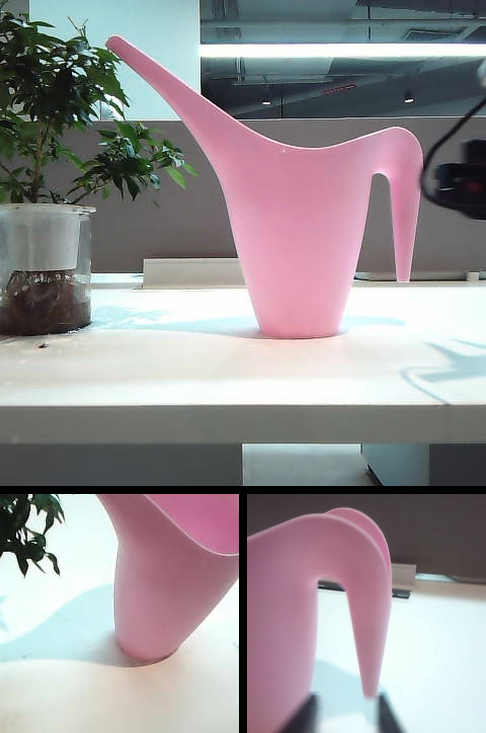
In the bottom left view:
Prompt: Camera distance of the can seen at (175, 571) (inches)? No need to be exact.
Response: about 17 in

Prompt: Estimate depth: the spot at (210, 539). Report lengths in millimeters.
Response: about 519 mm

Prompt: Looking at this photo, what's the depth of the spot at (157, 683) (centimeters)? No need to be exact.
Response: about 55 cm

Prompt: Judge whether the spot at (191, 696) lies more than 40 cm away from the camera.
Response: yes

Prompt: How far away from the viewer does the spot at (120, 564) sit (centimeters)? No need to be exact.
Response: about 48 cm

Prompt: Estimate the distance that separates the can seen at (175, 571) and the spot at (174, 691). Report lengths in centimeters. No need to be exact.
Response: about 17 cm

